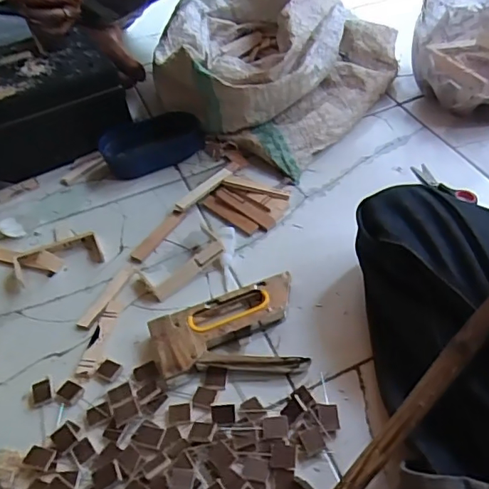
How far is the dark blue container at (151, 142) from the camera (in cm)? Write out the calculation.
Endpoints: (103, 159), (200, 126)
Real size ≈ 16.3 cm
Size in pixels = √((200 - 103)² + (159 - 126)²) = 102 px
Focal length ≈ 510 px
Distance = focal length × real size / size in pixels = 510 × 16.3 / 102 = 81.5 cm
